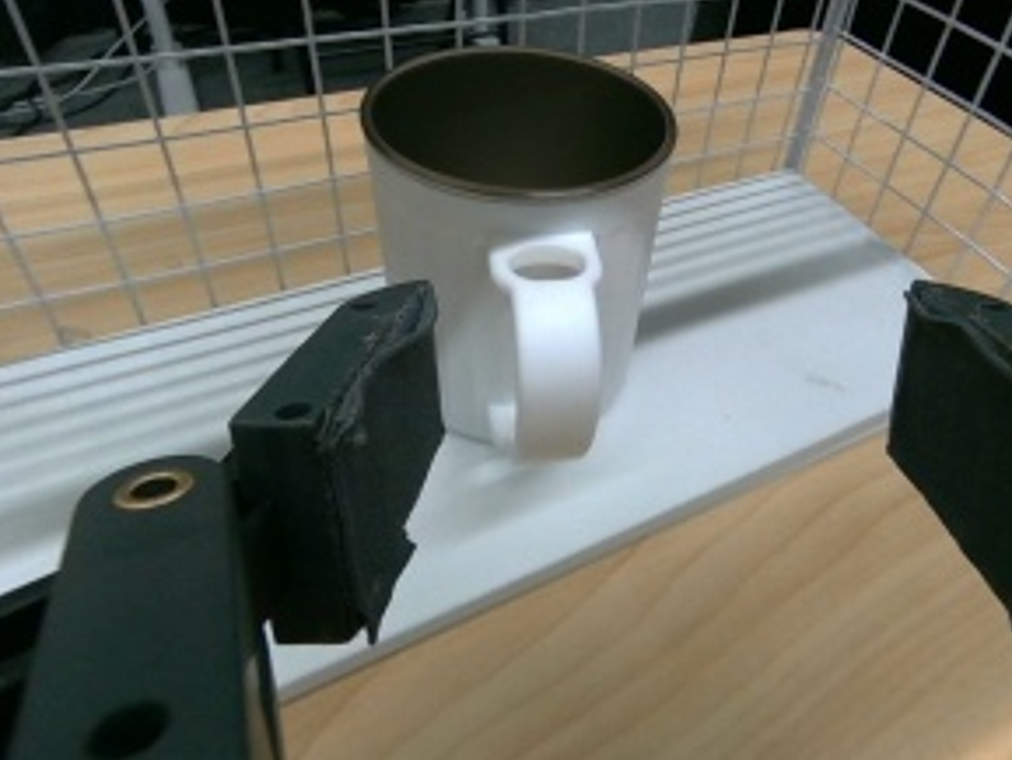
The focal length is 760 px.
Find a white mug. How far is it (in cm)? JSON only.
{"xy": [513, 232], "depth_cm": 18.9}
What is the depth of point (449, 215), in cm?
18.9
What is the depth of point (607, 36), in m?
1.32
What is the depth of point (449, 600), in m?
0.21
